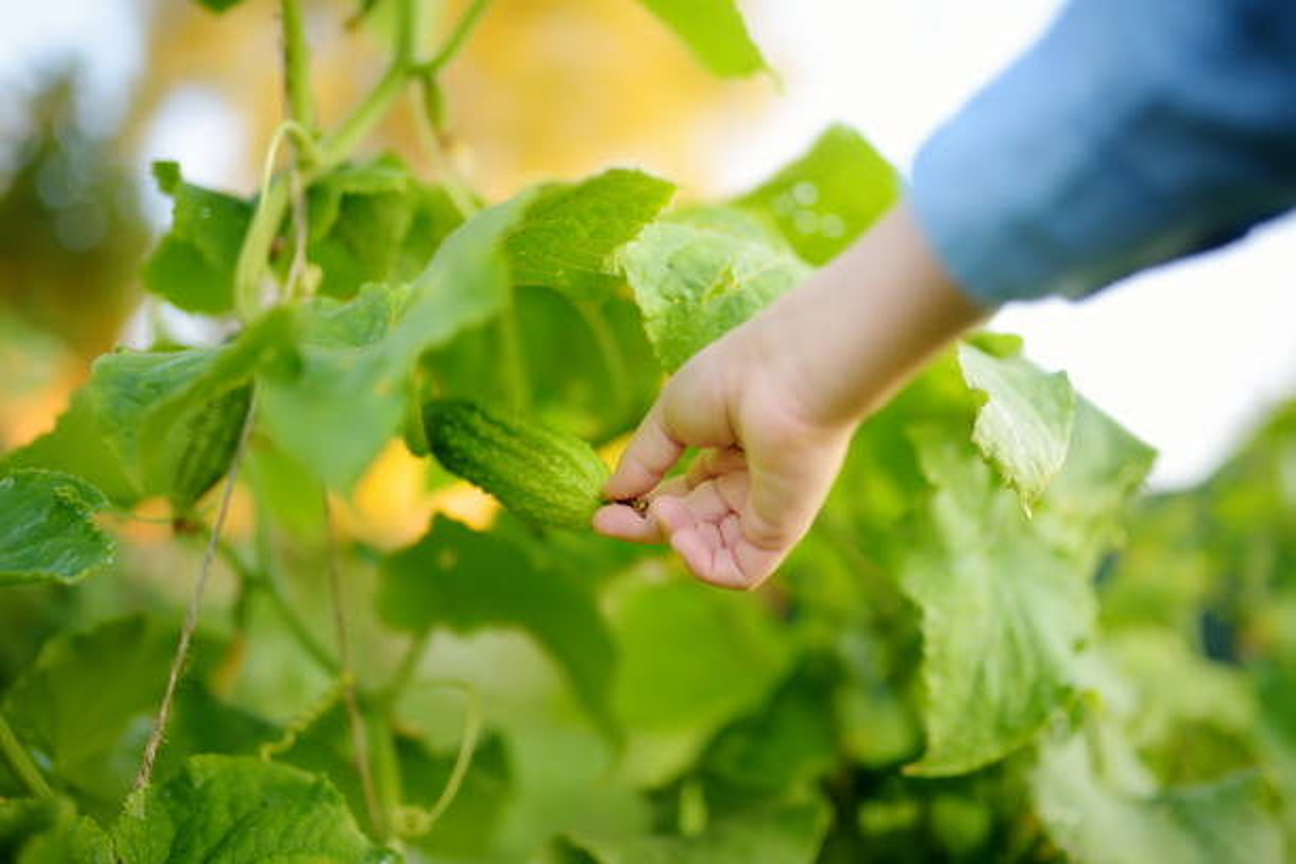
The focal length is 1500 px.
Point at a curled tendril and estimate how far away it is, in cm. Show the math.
Position in the image: (460, 769)
Endpoints: (414, 837), (477, 693)
Apparent size = √((477 - 414)² + (837 - 693)²) = 157 px
Real size ≈ 7.1 cm
Depth = focal length × real size / apparent size = 1500 × 7.1 / 157 = 67.8 cm
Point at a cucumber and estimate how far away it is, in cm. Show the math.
Position in the image: (519, 462)
Endpoints: (424, 416), (602, 505)
Apparent size = √((602 - 424)² + (505 - 416)²) = 199 px
Real size ≈ 7.4 cm
Depth = focal length × real size / apparent size = 1500 × 7.4 / 199 = 55.8 cm
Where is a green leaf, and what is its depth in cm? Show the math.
Position in the image: (987, 615)
Endpoints: (962, 441), (1004, 754)
Apparent size = √((1004 - 962)² + (754 - 441)²) = 316 px
Real size ≈ 14.2 cm
Depth = focal length × real size / apparent size = 1500 × 14.2 / 316 = 67.4 cm
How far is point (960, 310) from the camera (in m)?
0.465
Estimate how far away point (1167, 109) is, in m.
0.431
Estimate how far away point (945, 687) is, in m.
0.648
